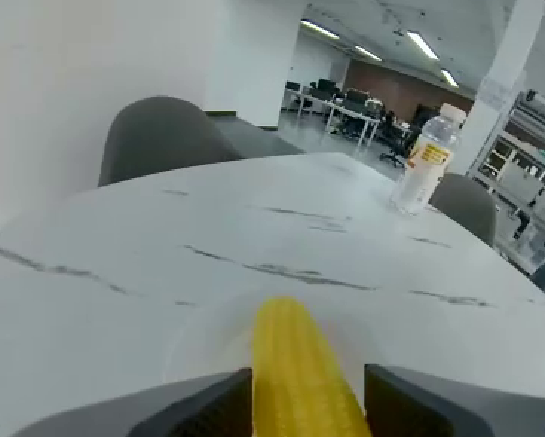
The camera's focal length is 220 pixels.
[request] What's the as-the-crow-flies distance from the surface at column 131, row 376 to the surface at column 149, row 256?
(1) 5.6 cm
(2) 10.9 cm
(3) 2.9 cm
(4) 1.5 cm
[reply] (2)
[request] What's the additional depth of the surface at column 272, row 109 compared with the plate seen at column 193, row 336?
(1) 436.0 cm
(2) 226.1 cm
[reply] (1)
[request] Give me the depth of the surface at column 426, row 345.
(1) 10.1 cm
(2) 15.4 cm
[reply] (2)
